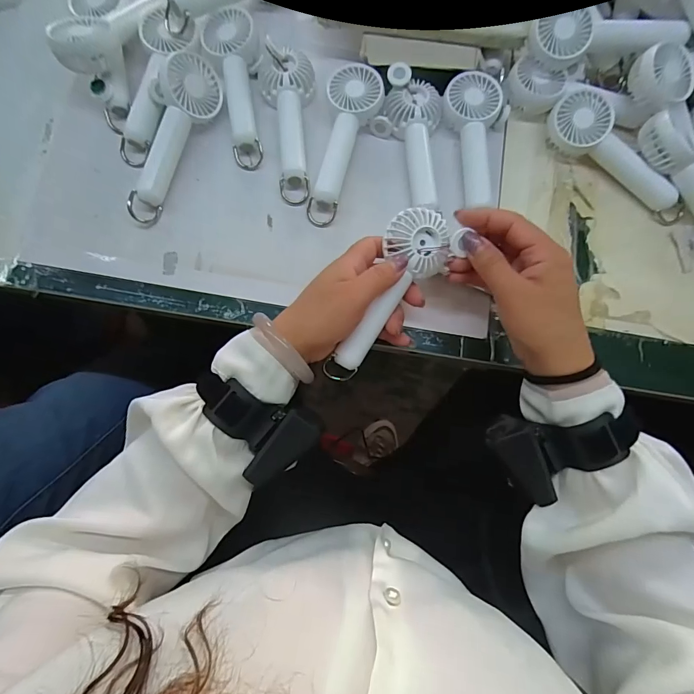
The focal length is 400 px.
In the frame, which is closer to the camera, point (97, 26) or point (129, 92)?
point (97, 26)

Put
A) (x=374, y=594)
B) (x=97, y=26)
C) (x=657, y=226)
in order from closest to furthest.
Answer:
(x=374, y=594)
(x=97, y=26)
(x=657, y=226)

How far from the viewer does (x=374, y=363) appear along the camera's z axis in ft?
3.66

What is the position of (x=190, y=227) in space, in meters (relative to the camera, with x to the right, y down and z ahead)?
(-0.154, -0.118, 0.389)

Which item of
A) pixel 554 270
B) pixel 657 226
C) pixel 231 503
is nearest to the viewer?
pixel 554 270

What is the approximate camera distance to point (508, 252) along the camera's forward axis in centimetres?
31.5

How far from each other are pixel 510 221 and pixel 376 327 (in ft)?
0.42

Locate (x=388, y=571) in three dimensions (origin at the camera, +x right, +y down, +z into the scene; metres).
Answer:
(0.027, 0.146, 0.258)

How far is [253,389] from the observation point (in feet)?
0.98

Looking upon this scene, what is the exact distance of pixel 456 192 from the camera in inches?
15.79

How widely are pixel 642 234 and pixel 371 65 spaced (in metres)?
0.32

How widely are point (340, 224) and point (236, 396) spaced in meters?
0.20

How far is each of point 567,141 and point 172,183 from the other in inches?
15.55

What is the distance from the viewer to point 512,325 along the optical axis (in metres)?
0.29

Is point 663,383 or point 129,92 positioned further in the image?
point 129,92

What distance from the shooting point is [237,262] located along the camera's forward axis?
0.38 meters

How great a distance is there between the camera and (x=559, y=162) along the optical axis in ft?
1.35

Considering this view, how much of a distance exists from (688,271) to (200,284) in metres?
0.48

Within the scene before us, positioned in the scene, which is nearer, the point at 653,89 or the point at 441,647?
the point at 441,647

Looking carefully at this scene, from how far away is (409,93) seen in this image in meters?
0.40

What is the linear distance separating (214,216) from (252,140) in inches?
3.33

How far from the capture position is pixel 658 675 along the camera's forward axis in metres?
0.24

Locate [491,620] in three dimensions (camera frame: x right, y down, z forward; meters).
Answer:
(0.081, 0.153, 0.221)
